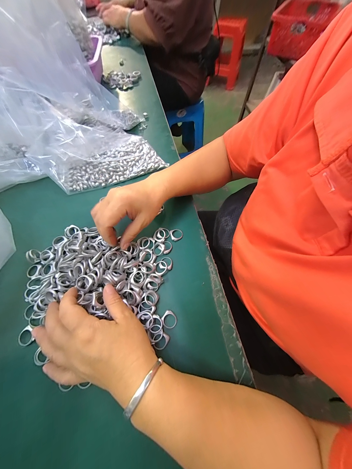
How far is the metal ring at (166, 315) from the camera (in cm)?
22.4
